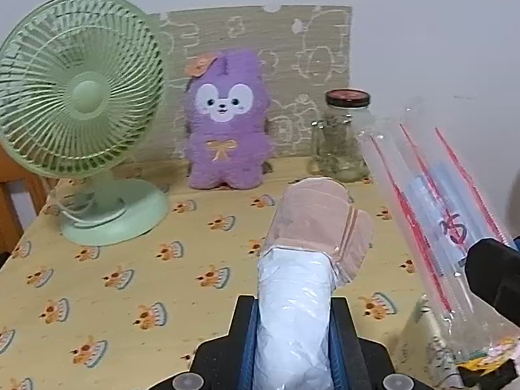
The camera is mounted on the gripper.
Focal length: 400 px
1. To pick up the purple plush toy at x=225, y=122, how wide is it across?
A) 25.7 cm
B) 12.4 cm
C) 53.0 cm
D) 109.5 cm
B
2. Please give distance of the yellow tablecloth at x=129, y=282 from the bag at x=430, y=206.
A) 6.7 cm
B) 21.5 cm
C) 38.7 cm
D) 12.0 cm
C
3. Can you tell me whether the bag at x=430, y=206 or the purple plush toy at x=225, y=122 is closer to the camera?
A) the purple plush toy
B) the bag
B
